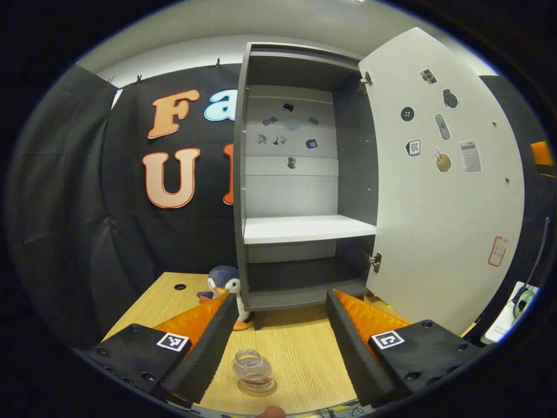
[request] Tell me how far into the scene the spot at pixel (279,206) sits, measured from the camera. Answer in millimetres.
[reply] 675 mm
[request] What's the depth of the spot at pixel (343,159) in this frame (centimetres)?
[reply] 64 cm
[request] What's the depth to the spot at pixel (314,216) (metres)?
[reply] 0.66 m
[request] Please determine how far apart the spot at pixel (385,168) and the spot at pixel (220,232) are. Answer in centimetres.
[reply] 73 cm
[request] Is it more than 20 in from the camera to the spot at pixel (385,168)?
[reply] nope
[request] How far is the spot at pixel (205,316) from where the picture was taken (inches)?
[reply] 4 in
